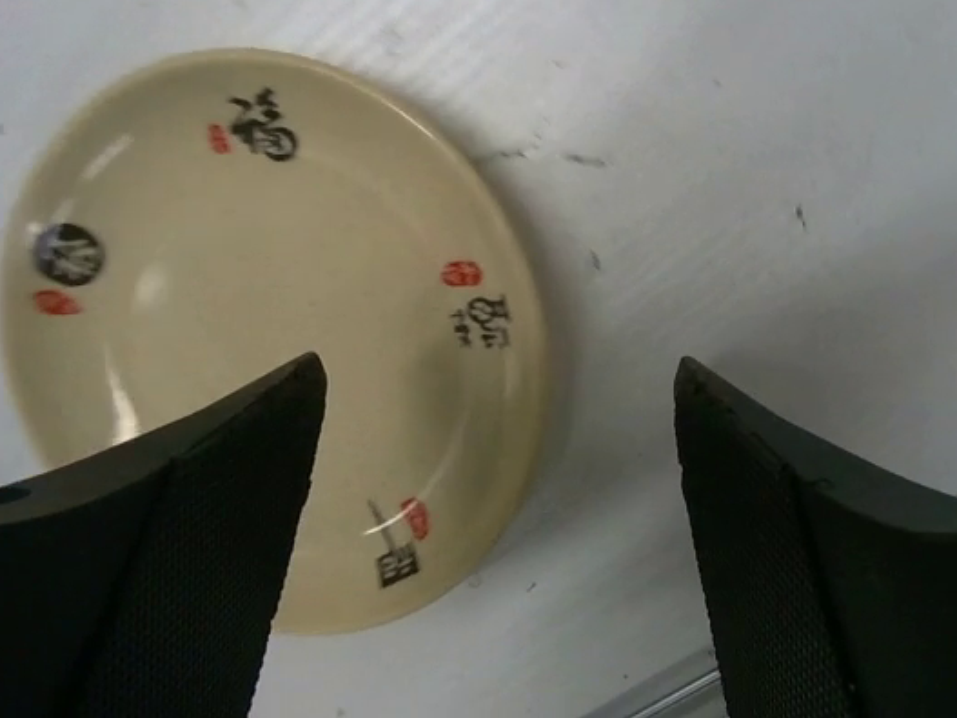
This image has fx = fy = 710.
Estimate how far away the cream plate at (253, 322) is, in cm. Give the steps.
Physical size ≈ 15.2 cm
Opposite edges: (40, 156), (524, 494)
Size in pixels = √((524 - 40)² + (494 - 156)²) = 590 px
Distance from the camera = focal length × physical size / size in pixels = 710 × 15.2 / 590 = 18.3 cm
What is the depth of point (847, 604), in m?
0.07
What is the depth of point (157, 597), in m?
0.08
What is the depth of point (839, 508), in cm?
7.4
